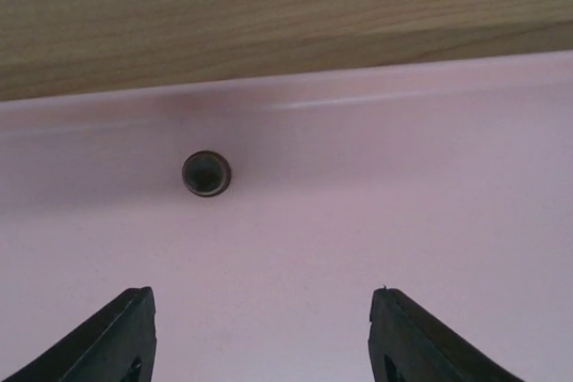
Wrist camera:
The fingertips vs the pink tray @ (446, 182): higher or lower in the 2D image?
Lower
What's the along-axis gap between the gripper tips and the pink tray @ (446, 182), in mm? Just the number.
60
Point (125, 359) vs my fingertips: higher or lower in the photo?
Lower
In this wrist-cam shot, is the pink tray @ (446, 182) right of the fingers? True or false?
True
